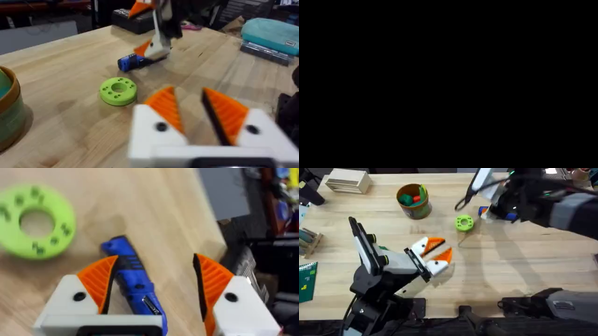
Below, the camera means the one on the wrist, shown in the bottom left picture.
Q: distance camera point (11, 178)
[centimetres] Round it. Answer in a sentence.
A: Along the camera's viewing axis, point (11, 178) is 21 centimetres out.
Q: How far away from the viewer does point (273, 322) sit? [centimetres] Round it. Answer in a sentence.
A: From the lens, point (273, 322) is about 11 centimetres away.
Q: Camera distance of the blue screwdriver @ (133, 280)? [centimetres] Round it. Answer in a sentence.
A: Looking through the camera, the blue screwdriver @ (133, 280) is about 28 centimetres away.
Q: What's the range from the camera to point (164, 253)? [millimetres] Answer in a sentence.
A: The z-distance from the camera to point (164, 253) is 365 millimetres.
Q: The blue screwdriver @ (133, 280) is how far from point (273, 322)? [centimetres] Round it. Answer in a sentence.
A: The actual distance between point (273, 322) and the blue screwdriver @ (133, 280) is close to 20 centimetres.
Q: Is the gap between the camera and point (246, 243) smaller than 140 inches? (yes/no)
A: yes
